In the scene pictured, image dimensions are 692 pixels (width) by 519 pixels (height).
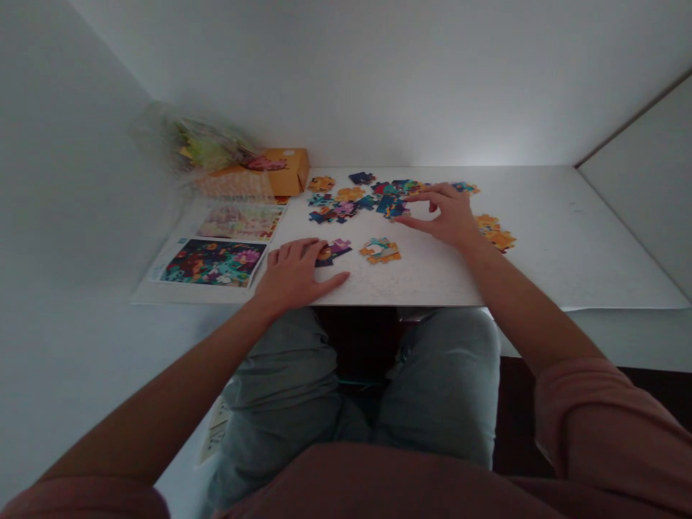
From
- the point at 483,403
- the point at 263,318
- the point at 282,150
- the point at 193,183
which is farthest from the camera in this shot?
the point at 282,150

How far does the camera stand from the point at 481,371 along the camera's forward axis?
0.361m

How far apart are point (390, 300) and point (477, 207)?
32.3cm

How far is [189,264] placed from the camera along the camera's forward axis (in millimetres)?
417

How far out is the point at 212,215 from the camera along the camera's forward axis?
1.555 ft

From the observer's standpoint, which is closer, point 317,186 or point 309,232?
point 309,232

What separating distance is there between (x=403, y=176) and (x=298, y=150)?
0.810ft

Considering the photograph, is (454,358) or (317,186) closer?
(454,358)

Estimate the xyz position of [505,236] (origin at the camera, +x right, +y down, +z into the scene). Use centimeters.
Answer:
(30.0, -5.7, 40.0)

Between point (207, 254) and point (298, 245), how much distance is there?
0.598 feet

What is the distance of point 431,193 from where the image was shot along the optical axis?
347mm

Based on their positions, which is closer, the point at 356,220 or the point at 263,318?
the point at 263,318

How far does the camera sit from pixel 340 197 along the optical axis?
484mm

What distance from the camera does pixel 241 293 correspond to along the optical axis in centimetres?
37.9

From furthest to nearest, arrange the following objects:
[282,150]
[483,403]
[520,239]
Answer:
[282,150]
[520,239]
[483,403]

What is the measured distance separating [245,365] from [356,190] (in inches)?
19.30

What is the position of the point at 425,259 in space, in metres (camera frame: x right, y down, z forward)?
(0.142, 0.001, 0.389)

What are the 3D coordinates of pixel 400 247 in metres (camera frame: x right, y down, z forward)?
(0.103, -0.030, 0.409)

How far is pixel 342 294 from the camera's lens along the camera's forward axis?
367 millimetres

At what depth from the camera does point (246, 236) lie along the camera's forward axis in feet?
1.463

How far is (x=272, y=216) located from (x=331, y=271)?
209mm

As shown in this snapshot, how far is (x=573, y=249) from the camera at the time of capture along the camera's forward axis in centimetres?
37.7

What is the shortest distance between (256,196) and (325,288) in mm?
289
